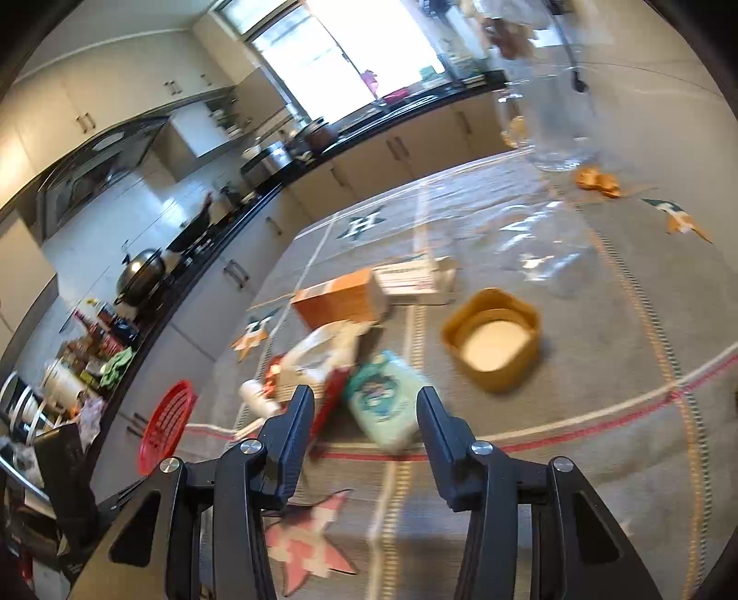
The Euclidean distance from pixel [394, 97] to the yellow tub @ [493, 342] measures 1919 mm.
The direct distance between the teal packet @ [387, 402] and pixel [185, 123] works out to 1971 mm.
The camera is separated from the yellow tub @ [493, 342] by 205 mm.
